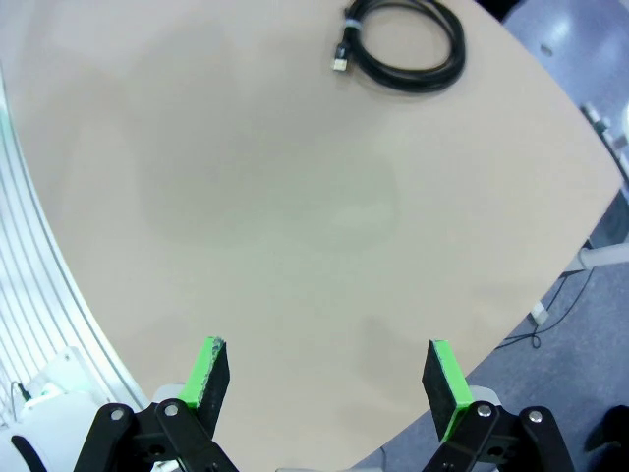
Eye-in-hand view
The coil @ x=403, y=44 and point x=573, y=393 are 1574mm apart.
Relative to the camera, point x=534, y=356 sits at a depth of 1183mm.
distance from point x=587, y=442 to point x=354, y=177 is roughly 1802mm
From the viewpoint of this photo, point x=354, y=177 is 329mm away.
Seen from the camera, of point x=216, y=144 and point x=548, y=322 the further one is point x=548, y=322.
